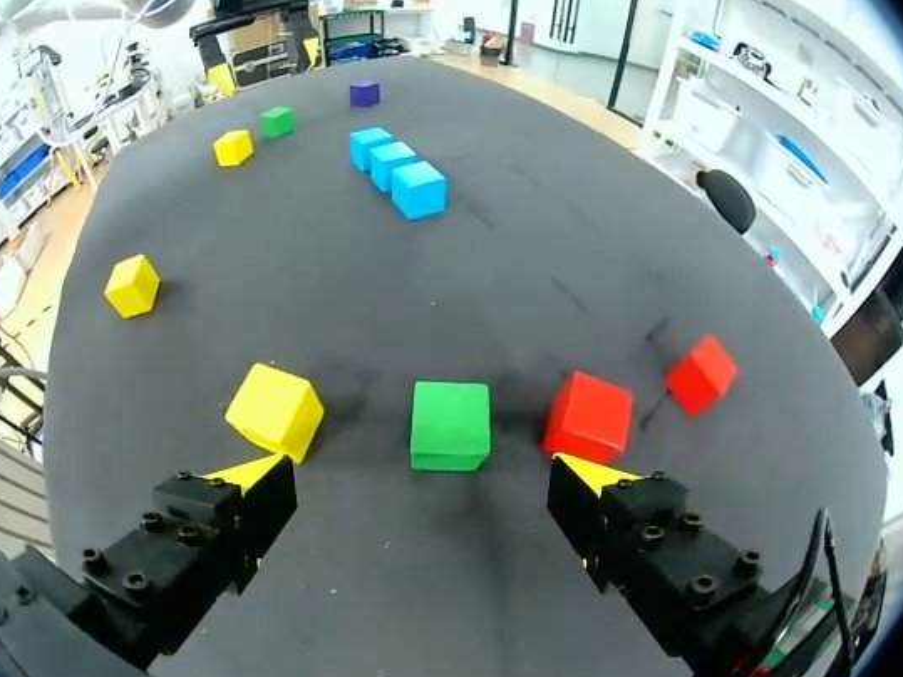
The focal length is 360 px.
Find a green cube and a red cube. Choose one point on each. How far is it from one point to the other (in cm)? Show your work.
Green cube: at (451, 413), depth ~ 13.2 cm
Red cube: at (701, 379), depth ~ 15.1 cm
Difference across the image ~ 13.8 cm
Depth difference = 15.1 - 13.2 = 1.9 cm
Straight-line distance = sqrt(difference across the image**2 + depth difference**2) = sqrt(13.8**2 + 1.9**2) = 13.9 cm
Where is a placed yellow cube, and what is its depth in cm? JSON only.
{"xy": [235, 144], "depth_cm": 29.1}
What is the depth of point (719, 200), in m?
0.861
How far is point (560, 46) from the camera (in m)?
2.833
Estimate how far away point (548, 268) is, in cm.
22.4
